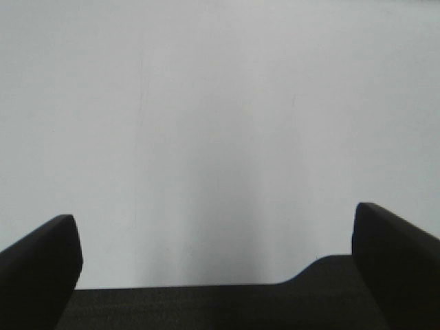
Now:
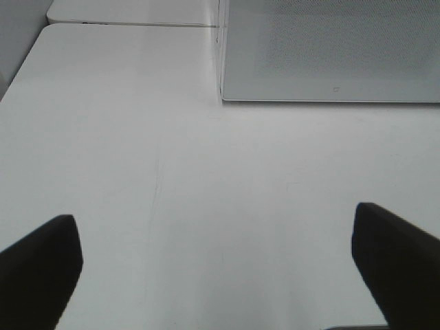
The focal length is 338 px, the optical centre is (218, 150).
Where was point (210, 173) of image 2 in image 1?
[199, 76]
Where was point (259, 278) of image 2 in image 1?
[252, 200]
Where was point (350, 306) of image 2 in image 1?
[346, 228]
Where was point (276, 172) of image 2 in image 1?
[278, 77]
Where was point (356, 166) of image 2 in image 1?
[371, 70]
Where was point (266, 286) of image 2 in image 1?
[259, 208]
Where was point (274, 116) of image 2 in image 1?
out of view
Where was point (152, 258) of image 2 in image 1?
[135, 178]
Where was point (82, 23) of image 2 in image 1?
out of view
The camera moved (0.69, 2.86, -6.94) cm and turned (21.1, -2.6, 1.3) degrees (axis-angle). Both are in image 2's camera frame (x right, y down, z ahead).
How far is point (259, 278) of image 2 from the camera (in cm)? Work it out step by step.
Match in image 1: (252, 200)
Lens distortion: small
Corrected for the turn = (252, 200) rotated by (-21.1, 2.6, -1.3) degrees = (276, 341)
Shift in y = 341 - 278 = 63 px
Pixels from centre = 341 - 150 = 191 px
Depth = (focal length × move down - pixels from centre × move ahead) / shift = (338 × 2.86 - 191 × (-6.94)) / 63 = (966.68 - (-1325.54)) / 63 = 2292.22 / 63 = 36.4 cm
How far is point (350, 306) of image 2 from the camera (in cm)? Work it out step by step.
Match in image 1: (346, 228)
Lens distortion: small
Corrected for the turn = (346, 228) rotated by (-21.1, 2.6, -1.3) degrees = (392, 378)
Shift in y = 378 - 306 = 72 px
Pixels from centre = 378 - 150 = 228 px
Depth = (focal length × move down - pixels from centre × move ahead) / shift = (338 × 2.86 - 228 × (-6.94)) / 72 = (966.68 - (-1582.32)) / 72 = 2549 / 72 = 35.4 cm
